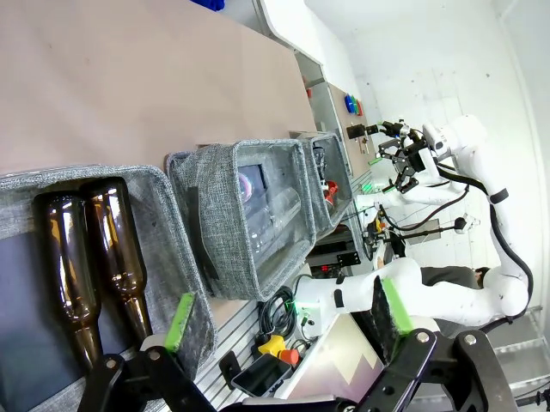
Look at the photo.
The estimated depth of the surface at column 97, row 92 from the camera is 0.33 m.
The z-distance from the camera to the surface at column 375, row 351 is 1.21 m.
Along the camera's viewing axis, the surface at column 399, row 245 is 2.73 m out.
